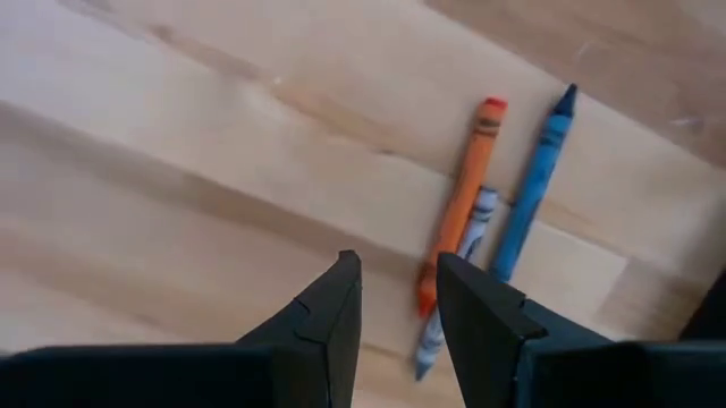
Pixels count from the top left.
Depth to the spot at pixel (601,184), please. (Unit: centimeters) Around 15.8 cm.
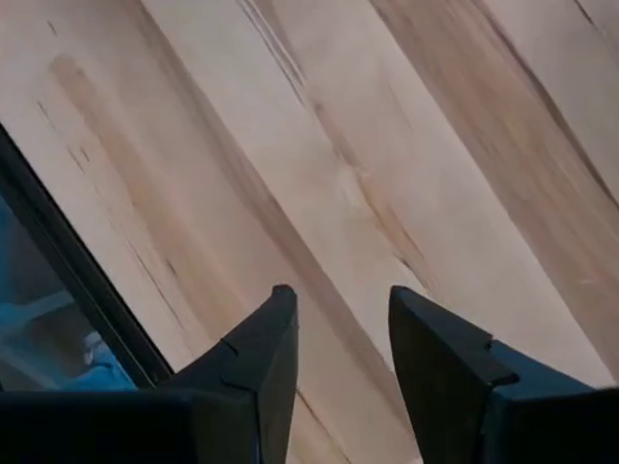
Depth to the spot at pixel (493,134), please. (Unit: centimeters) Around 19.4 cm.
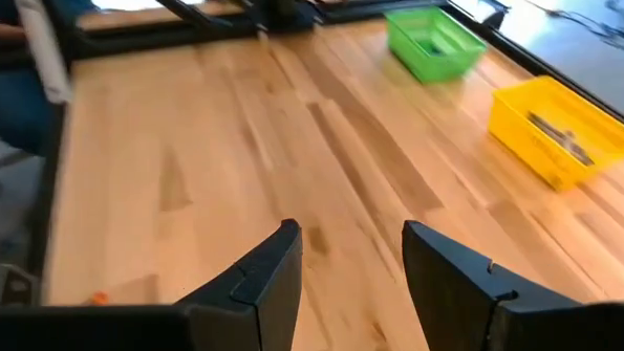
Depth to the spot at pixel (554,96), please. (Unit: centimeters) Around 46.5 cm.
